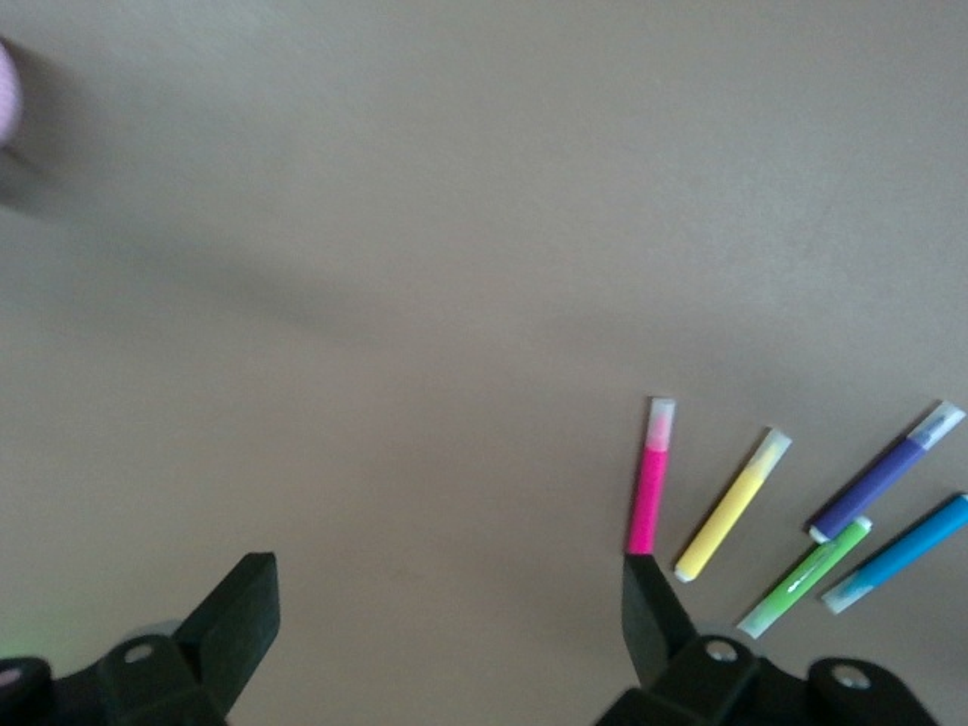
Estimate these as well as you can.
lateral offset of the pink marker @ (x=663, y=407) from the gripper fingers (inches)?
With respect to the gripper tips, the lateral displacement of the pink marker @ (x=663, y=407) is 5.1 inches right.
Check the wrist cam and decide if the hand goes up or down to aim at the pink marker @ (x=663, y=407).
In the camera picture, the vertical way to aim at the pink marker @ (x=663, y=407) is up.
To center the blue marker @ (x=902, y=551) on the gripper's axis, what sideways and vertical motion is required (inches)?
In the gripper frame, pointing the fingers straight at the blue marker @ (x=902, y=551) calls for a shift of 12.7 inches right and 3.9 inches down.
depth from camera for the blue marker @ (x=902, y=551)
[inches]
In this image, the depth of the blue marker @ (x=902, y=551) is roughly 17.3 inches.
